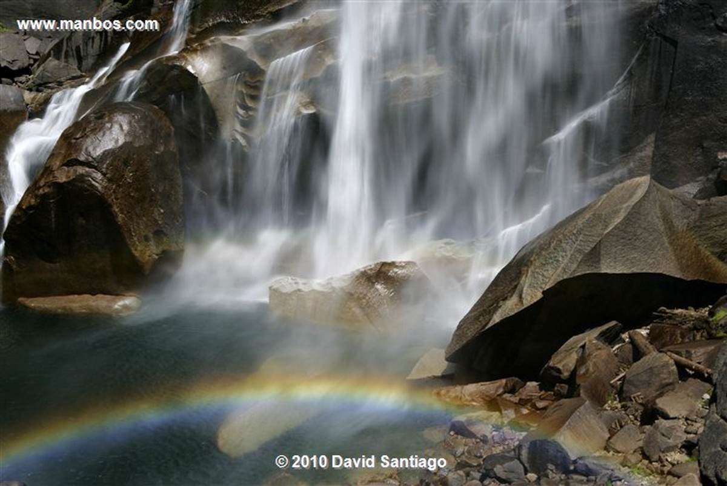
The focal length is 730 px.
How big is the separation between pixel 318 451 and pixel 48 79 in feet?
48.1

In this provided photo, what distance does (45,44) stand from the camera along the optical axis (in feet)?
65.4

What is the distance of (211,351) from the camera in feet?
28.2

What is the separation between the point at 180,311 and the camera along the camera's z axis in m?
10.3

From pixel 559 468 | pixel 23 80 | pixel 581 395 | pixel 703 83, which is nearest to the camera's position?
pixel 559 468

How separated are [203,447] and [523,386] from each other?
281cm

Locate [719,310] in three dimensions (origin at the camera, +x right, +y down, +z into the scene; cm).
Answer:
(284, 54, 584)

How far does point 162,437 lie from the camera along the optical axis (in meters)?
6.58

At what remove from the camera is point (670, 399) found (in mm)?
4883

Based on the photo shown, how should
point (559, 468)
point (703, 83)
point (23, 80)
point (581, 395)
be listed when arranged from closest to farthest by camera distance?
point (559, 468) → point (581, 395) → point (703, 83) → point (23, 80)

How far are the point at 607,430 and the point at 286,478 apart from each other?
2.44m

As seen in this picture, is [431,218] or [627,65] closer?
[627,65]

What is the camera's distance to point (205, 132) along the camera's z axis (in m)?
12.2

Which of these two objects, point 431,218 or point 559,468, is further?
point 431,218

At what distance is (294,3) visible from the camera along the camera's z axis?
507 inches

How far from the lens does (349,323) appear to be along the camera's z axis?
879cm

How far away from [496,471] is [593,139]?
5.98 m

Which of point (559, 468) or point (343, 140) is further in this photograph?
point (343, 140)

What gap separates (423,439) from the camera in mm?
5957

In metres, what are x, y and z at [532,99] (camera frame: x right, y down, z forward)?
(2.37, -2.01, 10.24)

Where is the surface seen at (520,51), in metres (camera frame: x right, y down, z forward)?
(2.21, -2.69, 10.25)

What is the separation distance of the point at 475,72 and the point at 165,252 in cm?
532

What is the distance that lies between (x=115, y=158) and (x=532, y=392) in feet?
23.9
